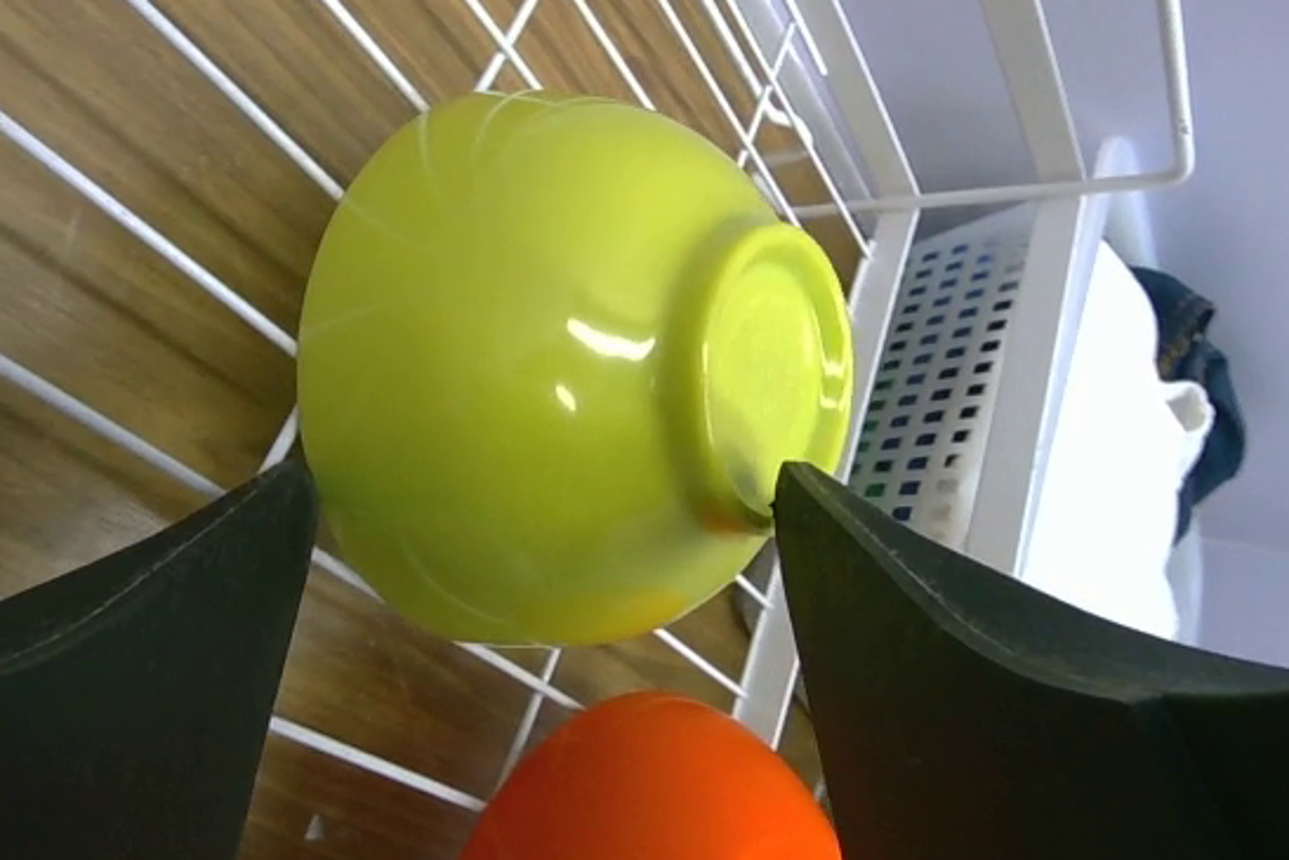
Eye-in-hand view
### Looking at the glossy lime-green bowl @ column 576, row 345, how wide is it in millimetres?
94 millimetres

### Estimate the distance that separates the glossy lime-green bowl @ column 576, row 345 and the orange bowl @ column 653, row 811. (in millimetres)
107 millimetres

